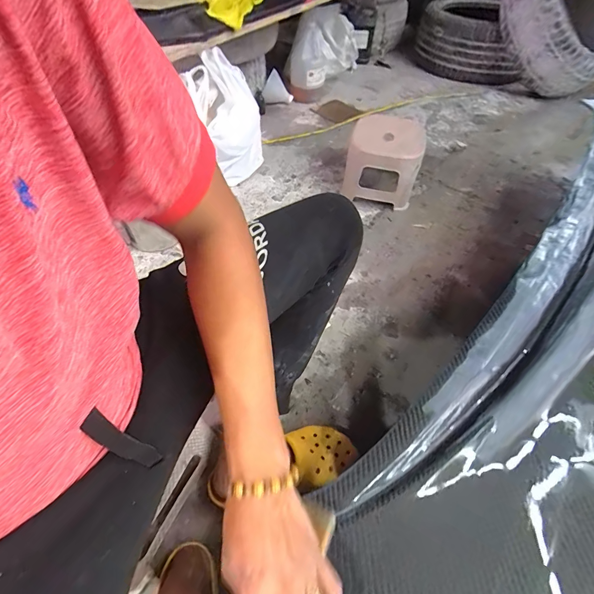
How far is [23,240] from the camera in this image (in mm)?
181

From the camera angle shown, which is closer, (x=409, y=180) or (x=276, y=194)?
(x=409, y=180)

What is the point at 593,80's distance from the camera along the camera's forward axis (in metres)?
1.707

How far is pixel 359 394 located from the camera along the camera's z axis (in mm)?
700

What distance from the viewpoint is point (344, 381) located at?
72.2 cm

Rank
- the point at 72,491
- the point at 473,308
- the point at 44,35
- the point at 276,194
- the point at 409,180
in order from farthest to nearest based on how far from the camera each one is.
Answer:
the point at 276,194 → the point at 409,180 → the point at 473,308 → the point at 72,491 → the point at 44,35

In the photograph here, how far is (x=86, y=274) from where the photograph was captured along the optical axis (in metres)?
0.257

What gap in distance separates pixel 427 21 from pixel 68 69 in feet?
7.499

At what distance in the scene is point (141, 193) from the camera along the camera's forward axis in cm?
23.1

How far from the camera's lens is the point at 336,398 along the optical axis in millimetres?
697

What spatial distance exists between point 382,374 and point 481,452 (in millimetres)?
385

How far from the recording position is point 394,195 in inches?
40.37

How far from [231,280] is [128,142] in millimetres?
135

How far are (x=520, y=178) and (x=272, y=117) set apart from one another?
3.384 ft

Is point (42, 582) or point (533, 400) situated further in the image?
point (533, 400)

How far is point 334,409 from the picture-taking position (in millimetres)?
685

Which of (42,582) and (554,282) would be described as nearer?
(42,582)

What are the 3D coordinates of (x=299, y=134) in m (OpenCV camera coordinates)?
(0.012, -0.698, 1.424)

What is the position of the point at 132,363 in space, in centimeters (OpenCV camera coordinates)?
(-17.5, 7.1, 35.4)

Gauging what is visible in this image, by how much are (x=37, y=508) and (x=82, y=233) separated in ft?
0.757

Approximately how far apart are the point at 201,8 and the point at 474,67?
1430 millimetres

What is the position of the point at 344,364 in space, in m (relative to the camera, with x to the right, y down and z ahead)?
(0.106, 0.151, 0.749)

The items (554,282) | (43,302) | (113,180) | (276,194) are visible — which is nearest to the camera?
(43,302)
